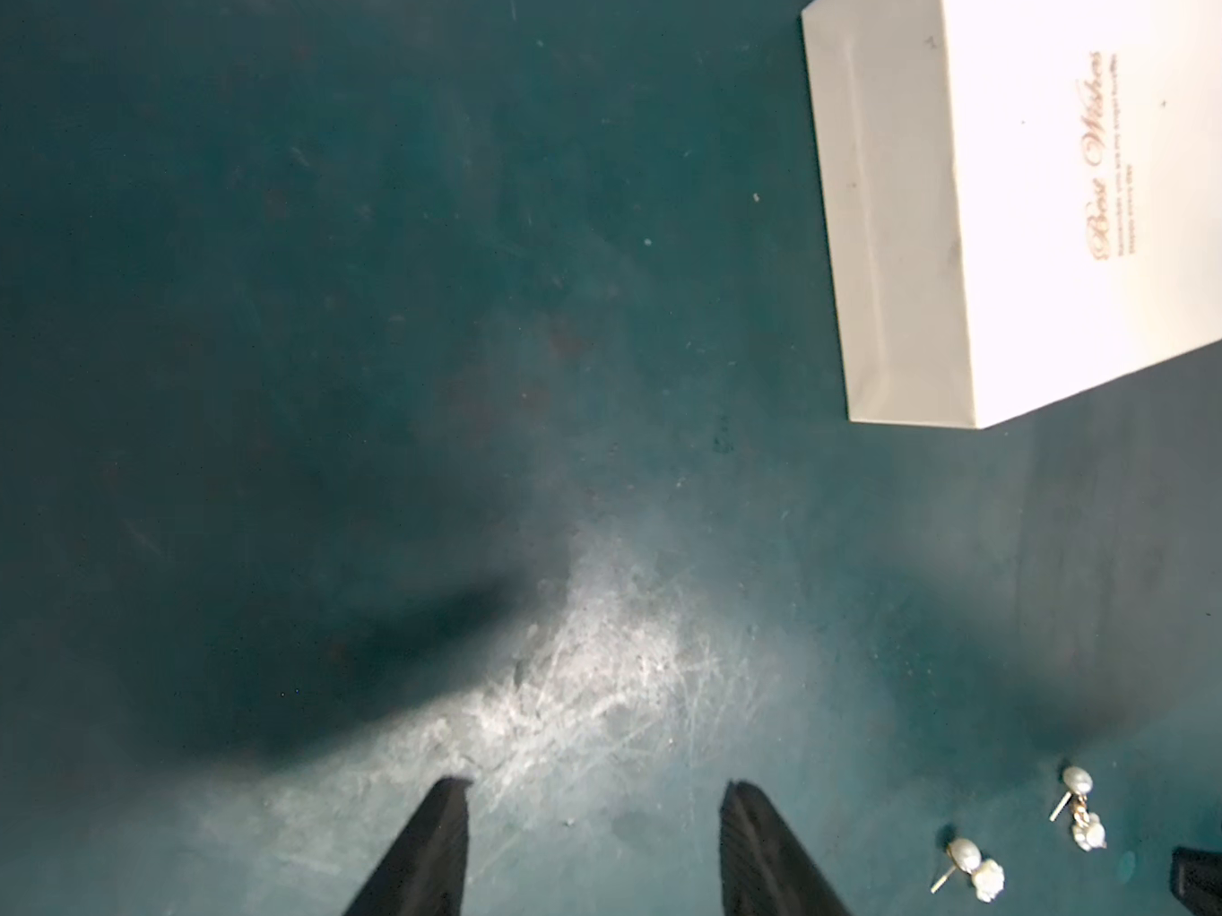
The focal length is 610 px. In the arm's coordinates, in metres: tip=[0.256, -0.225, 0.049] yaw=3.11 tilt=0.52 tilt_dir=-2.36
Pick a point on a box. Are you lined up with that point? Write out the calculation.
Box: at (1020, 91)
Going straight down, the gripper lands at: (528, 708)
Offset right in the picture ≈ 0.090 m
Offset up in the picture ≈ 0.119 m
Picture right, in the arm's axes = (cos(yaw), sin(yaw)) = (cos(3.11), sin(3.11)) = (-1.000, 0.032)
Picture up, in the arm's axes = (-sin(yaw), cos(yaw)) = (-0.032, -1.000)
Move = offset right × picture right + offset up × picture up = 0.090 × (-1.000, 0.032) + 0.119 × (-0.032, -1.000) = (-0.094, -0.116) m
Target = tip + move = (0.256, -0.225) + (-0.094, -0.116) = (0.162, -0.341) m
Length of the move = √((-0.094)² + (-0.116)²) = 0.149 m
Lined up (within 0.02 m)? 0.149 ≥ 0.02, so no
